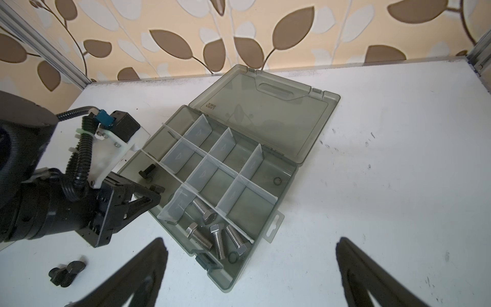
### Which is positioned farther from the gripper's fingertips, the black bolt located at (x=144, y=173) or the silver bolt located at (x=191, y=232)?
the black bolt

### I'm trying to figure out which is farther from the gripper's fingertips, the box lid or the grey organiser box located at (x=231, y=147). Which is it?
the box lid

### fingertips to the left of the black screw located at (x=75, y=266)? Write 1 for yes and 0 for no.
0

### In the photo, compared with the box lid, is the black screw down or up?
down

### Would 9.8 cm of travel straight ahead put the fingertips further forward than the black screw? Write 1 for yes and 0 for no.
0

